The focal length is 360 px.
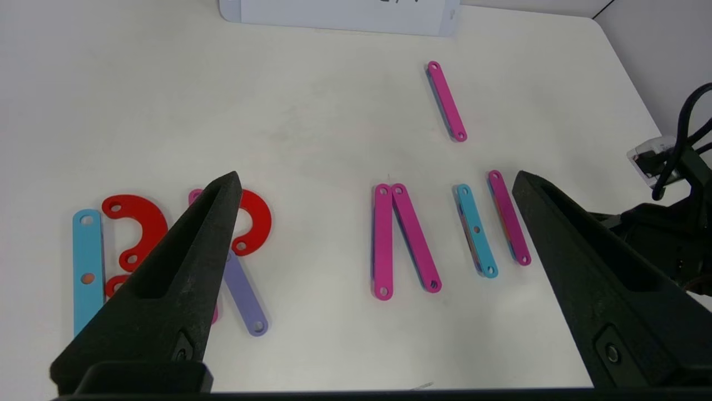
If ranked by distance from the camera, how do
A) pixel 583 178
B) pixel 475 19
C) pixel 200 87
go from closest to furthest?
pixel 200 87 < pixel 583 178 < pixel 475 19

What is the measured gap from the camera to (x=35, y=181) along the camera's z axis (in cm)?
31.2

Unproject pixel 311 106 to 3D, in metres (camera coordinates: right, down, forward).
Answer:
(-0.050, -0.111, 0.434)

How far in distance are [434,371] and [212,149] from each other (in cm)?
32.5

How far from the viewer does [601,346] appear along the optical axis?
81 millimetres

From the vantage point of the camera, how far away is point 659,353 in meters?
0.07

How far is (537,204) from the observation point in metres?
0.11

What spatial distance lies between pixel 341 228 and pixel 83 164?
0.831 feet

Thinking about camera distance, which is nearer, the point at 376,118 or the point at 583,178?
the point at 376,118

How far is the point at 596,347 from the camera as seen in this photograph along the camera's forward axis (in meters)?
0.08

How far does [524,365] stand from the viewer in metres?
0.40

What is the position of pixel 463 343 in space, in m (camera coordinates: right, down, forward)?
(0.120, 0.157, 0.387)

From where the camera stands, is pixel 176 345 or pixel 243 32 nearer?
pixel 176 345

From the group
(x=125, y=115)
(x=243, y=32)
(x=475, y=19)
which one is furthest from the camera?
(x=475, y=19)

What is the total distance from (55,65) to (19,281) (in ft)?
0.70

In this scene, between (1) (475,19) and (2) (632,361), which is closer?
(2) (632,361)

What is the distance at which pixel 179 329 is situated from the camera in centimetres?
7.4

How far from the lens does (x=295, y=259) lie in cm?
36.1

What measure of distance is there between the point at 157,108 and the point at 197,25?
0.13 meters

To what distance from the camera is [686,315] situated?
0.07 metres

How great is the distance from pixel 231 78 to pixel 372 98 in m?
0.18

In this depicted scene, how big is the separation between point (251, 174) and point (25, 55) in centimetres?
24.4

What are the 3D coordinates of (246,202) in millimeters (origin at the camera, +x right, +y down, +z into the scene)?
(-107, 5, 361)
